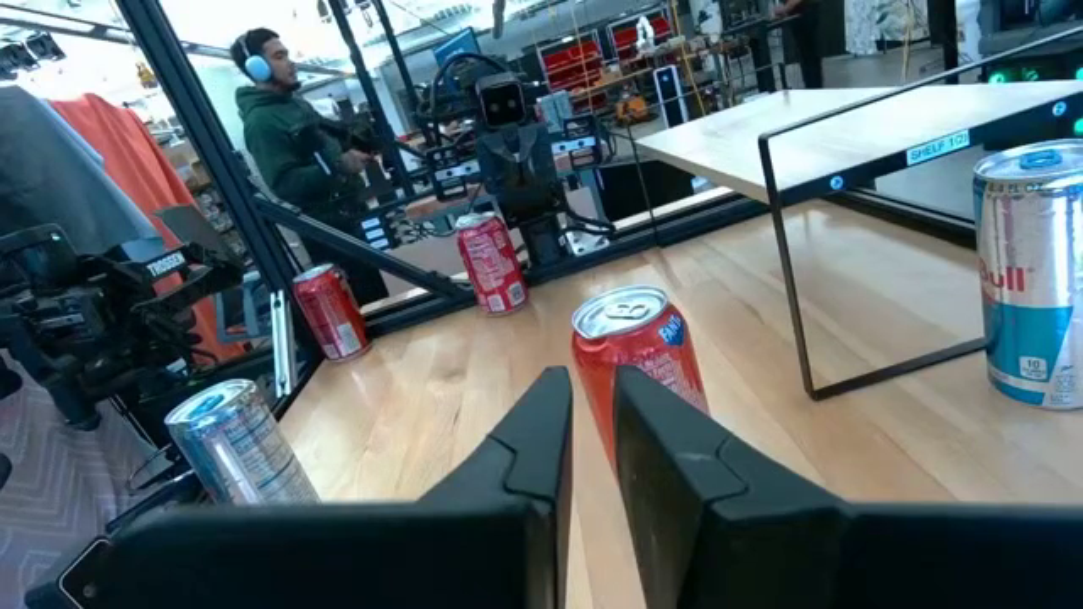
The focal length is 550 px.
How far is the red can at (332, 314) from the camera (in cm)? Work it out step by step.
True size: about 12.3 cm
Opposite edges: (313, 269), (350, 356)
Size in pixels = sqrt((350 - 313)^2 + (356 - 269)^2) = 95 px
Distance from the camera = focal length * true size / size in pixels = 550 * 12.3 / 95 = 71.2 cm
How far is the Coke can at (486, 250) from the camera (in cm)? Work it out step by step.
True size: about 12.6 cm
Opposite edges: (474, 213), (507, 311)
Size in pixels = sqrt((507 - 474)^2 + (311 - 213)^2) = 103 px
Distance from the camera = focal length * true size / size in pixels = 550 * 12.6 / 103 = 67.3 cm
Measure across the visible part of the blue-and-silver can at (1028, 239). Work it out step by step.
True size: about 13.9 cm
Opposite edges: (1028, 146), (1028, 403)
Size in pixels = 403 - 146 = 257 px
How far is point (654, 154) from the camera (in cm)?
59.5
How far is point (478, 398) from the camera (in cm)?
52.1
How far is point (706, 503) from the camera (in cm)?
6.1
